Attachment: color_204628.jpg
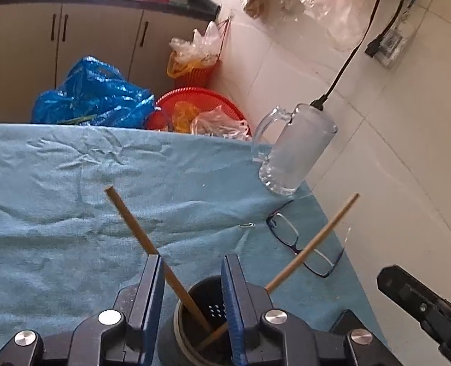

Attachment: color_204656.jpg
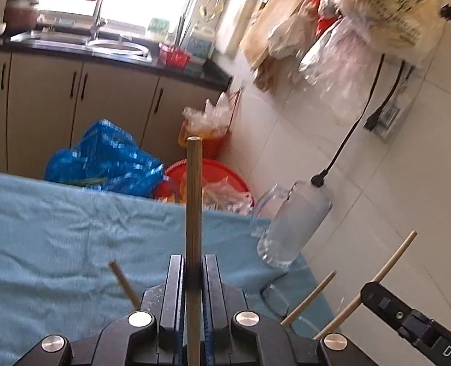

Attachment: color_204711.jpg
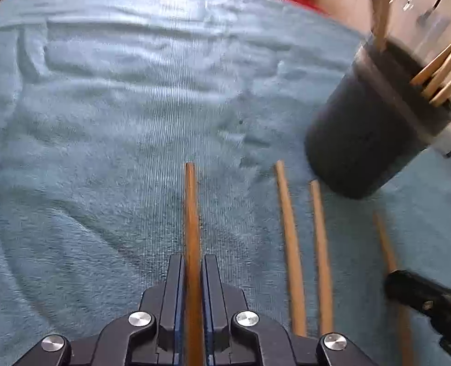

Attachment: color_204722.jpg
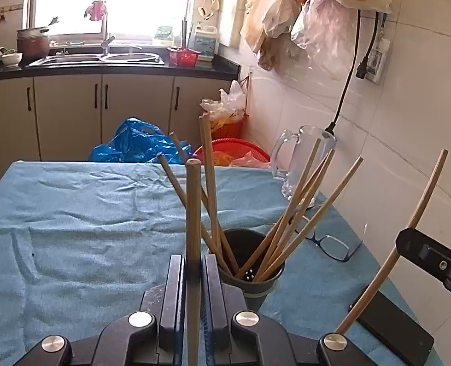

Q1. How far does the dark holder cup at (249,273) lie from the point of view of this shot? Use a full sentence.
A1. The dark holder cup at (249,273) has a depth from the camera of 304 millimetres.

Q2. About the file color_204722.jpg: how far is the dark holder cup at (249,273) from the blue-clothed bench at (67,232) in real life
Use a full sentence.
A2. In the real scene, the blue-clothed bench at (67,232) and the dark holder cup at (249,273) are separated by 274 millimetres, point to point.

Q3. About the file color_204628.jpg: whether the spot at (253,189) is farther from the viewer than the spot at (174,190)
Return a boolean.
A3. True

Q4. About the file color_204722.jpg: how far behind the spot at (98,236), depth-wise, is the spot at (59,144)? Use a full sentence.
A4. With the spot at (98,236) set to zero depth, the spot at (59,144) sits at 947 millimetres.

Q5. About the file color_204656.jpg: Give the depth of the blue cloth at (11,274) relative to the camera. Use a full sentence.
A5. From where the picture was taken, the blue cloth at (11,274) is about 274 millimetres away.

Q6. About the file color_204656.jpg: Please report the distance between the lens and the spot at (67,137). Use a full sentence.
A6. The spot at (67,137) is at a depth of 1239 millimetres.

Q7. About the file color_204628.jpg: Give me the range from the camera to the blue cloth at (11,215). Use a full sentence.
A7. The range from the camera to the blue cloth at (11,215) is 273 millimetres.

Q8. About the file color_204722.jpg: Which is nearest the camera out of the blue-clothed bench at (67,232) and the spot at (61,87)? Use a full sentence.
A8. From the camera's viewpoint, the closer of the blue-clothed bench at (67,232) and the spot at (61,87) is the blue-clothed bench at (67,232).

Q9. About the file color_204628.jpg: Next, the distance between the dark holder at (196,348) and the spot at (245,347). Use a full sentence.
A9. Measured in 3D, the distance from the dark holder at (196,348) to the spot at (245,347) is 141 millimetres.

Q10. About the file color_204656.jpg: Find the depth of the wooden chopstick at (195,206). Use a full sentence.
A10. The camera is separated from the wooden chopstick at (195,206) by 107 millimetres.

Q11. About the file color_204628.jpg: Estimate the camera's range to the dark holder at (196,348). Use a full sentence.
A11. The camera sees the dark holder at (196,348) at a depth of 188 millimetres.

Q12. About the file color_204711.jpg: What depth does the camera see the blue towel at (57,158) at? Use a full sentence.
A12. Along the camera's viewing axis, the blue towel at (57,158) is 145 millimetres out.

